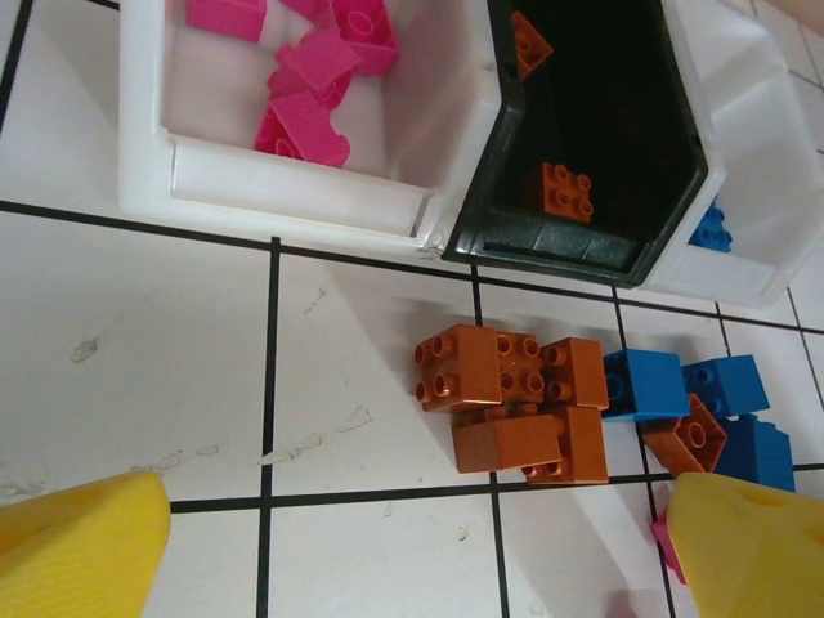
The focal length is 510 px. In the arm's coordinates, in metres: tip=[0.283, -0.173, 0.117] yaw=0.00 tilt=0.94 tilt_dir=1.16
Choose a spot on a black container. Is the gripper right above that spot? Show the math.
Black container: pixel (608, 115)
Where the gripper would land: (271, 502)
Gap right in the picture ≈ 0.158 m
Gap up in the picture ≈ 0.205 m
Picture right, in the arm's axes = (cos(yaw), sin(yaw)) = (cos(0.00), sin(0.00)) = (1.000, 0.000)
Picture up, in the arm's axes = (-sin(yaw), cos(yaw)) = (0.000, 1.000)
Move = gap right × picture right + gap up × picture up = 0.158 × (1.000, 0.000) + 0.205 × (0.000, 1.000) = (0.158, 0.205) m
Target = tip + move = (0.283, -0.173) + (0.158, 0.205) = (0.441, 0.032) m
Length of the move = √(0.158² + 0.205²) = 0.259 m
Lined up (within 0.02 m)? 0.259 ≥ 0.02, so no
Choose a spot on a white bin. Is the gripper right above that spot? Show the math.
White bin: pixel (416, 125)
Where the gripper would land: (271, 502)
Gap right in the picture ≈ 0.039 m
Gap up in the picture ≈ 0.156 m
Picture right, in the arm's axes = (cos(yaw), sin(yaw)) = (cos(0.00), sin(0.00)) = (1.000, 0.000)
Picture up, in the arm's axes = (-sin(yaw), cos(yaw)) = (0.000, 1.000)
Move = gap right × picture right + gap up × picture up = 0.039 × (1.000, 0.000) + 0.156 × (0.000, 1.000) = (0.039, 0.156) m
Target = tip + move = (0.283, -0.173) + (0.039, 0.156) = (0.322, -0.017) m
Length of the move = √(0.039² + 0.156²) = 0.161 m
Lined up (within 0.02 m)? 0.161 ≥ 0.02, so no
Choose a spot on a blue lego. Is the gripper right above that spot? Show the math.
Blue lego: pixel (645, 383)
Where the gripper would land: (271, 502)
Gap right in the picture ≈ 0.166 m
Gap up in the picture ≈ 0.055 m
Picture right, in the arm's axes = (cos(yaw), sin(yaw)) = (cos(0.00), sin(0.00)) = (1.000, 0.000)
Picture up, in the arm's axes = (-sin(yaw), cos(yaw)) = (0.000, 1.000)
Move = gap right × picture right + gap up × picture up = 0.166 × (1.000, 0.000) + 0.055 × (0.000, 1.000) = (0.166, 0.055) m
Target = tip + move = (0.283, -0.173) + (0.166, 0.055) = (0.449, -0.118) m
Length of the move = √(0.166² + 0.055²) = 0.175 m
Lined up (within 0.02 m)? 0.175 ≥ 0.02, so no
